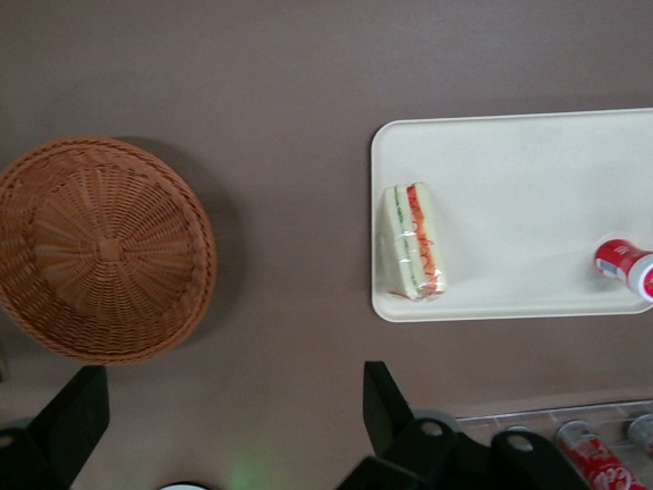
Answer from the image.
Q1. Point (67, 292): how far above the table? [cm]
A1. approx. 1.8 centimetres

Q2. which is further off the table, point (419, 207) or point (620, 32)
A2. point (419, 207)

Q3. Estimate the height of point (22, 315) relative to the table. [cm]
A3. approx. 5.8 centimetres

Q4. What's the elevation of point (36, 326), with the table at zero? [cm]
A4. approx. 5.7 centimetres

